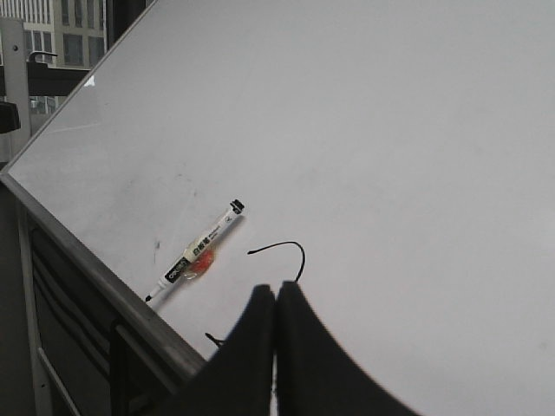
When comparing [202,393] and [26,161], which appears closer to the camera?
[202,393]

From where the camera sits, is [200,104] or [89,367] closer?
[200,104]

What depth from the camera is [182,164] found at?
1.835 ft

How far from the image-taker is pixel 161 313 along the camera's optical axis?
17.28 inches

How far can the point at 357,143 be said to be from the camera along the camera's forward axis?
42.7 cm

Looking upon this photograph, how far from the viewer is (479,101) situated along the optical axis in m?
0.38

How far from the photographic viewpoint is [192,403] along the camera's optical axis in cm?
6.3

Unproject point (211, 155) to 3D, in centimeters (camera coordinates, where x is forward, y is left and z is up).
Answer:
(53.7, 8.8, 5.5)

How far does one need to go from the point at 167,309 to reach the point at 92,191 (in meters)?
0.29

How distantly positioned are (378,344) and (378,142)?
0.19 m

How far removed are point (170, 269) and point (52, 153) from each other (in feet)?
1.57

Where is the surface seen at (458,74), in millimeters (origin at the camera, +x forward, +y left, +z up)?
(406, -168, 118)

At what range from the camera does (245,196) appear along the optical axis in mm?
467

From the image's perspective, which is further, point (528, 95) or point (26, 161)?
point (26, 161)

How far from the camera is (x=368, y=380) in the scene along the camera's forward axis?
0.07 metres

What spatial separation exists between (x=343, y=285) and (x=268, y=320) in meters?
0.27

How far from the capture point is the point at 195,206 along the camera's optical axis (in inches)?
19.70

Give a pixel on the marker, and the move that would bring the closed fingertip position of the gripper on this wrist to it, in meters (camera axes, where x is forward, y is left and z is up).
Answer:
(196,252), offset (0.314, 0.087, -0.023)
